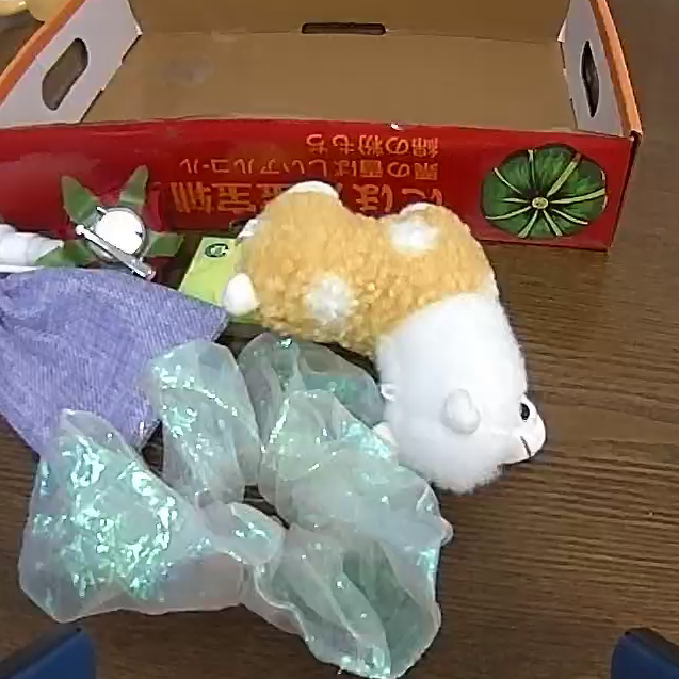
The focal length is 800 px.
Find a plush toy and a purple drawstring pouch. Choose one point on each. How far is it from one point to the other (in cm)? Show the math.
Plush toy: pixel (406, 290), depth ~ 29.4 cm
Purple drawstring pouch: pixel (50, 338), depth ~ 33.9 cm
Difference across the image ~ 15.8 cm
Depth difference = 33.9 - 29.4 = 4.5 cm
Distance = sqrt(difference across the image**2 + depth difference**2) = sqrt(15.8**2 + 4.5**2) = 16.4 cm
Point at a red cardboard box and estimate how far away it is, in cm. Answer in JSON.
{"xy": [400, 74], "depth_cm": 47.4}
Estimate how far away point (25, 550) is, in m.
0.27
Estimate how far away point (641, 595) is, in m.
0.28
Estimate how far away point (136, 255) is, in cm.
35.6
